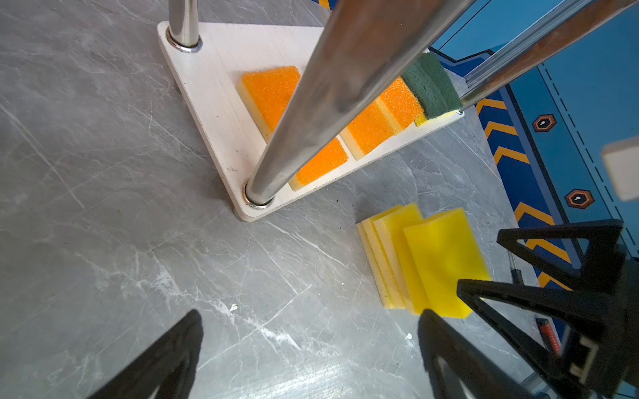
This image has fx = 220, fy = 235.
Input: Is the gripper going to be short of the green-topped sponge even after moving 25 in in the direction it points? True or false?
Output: false
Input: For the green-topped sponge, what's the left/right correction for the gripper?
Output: right by 7.7 in
